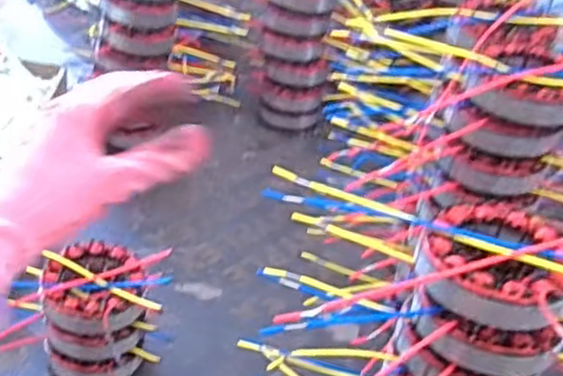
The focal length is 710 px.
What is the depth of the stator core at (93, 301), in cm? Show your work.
Opposite edges: (41, 277), (145, 276)
True span ~ 8.7 cm
Span in the image = sqrt((145 - 41)**2 + (277 - 276)**2) = 104 px
Depth = focal length * true span / span in the image = 710 * 8.7 / 104 = 59.4 cm
